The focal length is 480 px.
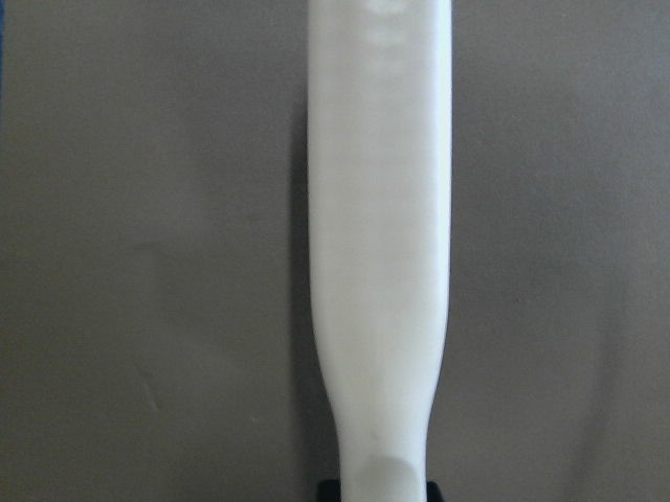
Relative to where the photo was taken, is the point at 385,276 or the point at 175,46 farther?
the point at 175,46

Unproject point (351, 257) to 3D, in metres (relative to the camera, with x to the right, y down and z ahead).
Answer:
(0.004, 0.002, 0.126)

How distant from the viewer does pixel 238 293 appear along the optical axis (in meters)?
0.216

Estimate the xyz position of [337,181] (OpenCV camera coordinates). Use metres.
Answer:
(0.000, -0.018, 0.129)

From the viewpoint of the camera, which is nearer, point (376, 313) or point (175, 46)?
point (376, 313)

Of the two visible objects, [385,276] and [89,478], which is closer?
[385,276]

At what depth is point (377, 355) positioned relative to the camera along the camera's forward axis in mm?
123

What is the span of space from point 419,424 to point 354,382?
2.0 cm

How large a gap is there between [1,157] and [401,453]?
205 mm

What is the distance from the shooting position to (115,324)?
21.6cm

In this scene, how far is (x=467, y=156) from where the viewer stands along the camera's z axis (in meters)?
0.212

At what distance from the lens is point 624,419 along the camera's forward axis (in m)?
0.223

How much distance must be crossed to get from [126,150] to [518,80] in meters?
0.173

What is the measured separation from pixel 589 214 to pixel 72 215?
0.228 meters

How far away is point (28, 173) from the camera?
0.210 metres

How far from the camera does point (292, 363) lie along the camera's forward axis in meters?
0.219

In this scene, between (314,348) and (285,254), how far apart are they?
0.147 ft

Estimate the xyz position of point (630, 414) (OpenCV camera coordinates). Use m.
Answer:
(0.136, 0.076, 0.223)

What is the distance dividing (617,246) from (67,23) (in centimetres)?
25.8

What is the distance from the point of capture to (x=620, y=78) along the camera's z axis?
0.689 feet

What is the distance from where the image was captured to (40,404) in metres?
0.218
